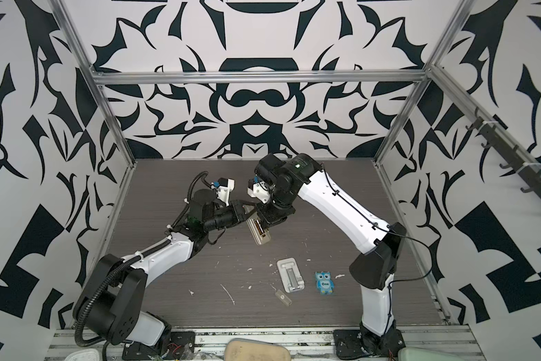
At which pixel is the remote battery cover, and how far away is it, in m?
(280, 294), 0.844 m
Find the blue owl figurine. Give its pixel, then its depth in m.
(324, 283), 0.851 m
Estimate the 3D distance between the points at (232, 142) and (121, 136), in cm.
48.8
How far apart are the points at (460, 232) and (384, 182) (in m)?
0.427
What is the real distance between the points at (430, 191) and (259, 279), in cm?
69.0
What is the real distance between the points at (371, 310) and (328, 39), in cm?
81.9
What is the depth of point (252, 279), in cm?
88.1
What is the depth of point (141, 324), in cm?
55.6
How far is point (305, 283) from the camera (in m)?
0.857
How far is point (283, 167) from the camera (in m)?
0.559
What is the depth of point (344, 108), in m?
1.076
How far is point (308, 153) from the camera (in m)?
1.254
